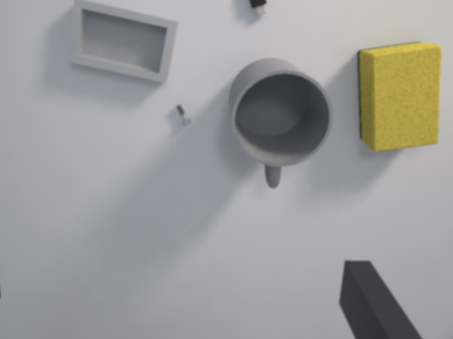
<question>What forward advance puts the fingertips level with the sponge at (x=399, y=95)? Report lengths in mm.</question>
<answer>Close to 259 mm.</answer>
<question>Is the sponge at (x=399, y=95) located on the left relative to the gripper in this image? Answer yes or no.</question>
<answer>no</answer>
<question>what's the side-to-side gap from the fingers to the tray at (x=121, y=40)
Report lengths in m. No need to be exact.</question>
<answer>Just about 0.08 m left.</answer>
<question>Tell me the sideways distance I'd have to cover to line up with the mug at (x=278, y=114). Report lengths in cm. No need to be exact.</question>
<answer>About 9 cm right.</answer>
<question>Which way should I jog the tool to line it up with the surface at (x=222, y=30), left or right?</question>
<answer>Going by the photo, right.</answer>
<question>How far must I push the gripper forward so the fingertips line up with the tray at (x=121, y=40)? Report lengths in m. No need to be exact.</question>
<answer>Still 0.30 m.</answer>
